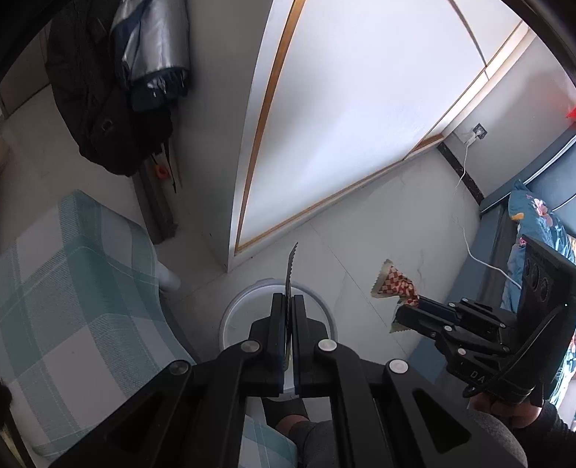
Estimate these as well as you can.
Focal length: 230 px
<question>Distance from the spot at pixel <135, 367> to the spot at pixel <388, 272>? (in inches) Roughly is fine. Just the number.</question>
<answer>9</answer>
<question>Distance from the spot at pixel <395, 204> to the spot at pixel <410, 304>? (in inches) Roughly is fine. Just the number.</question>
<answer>32</answer>
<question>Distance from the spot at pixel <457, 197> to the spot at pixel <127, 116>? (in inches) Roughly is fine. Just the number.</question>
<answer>60</answer>
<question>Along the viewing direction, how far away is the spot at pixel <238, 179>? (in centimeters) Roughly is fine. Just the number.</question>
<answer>25</answer>
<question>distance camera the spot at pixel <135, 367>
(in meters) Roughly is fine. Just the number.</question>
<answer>0.12</answer>
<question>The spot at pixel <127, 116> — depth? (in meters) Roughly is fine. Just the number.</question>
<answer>0.21</answer>
